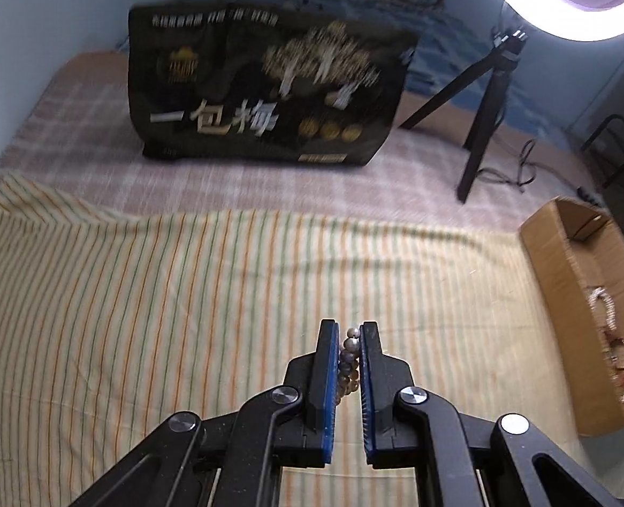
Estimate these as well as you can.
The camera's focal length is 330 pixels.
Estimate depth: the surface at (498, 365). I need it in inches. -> 9.5 in
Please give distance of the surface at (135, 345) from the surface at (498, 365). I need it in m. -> 0.285 m
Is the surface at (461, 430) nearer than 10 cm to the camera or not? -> yep
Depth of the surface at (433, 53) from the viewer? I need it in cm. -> 67.1 cm
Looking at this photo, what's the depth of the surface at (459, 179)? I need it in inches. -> 14.5 in
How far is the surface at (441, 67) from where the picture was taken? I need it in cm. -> 62.3 cm
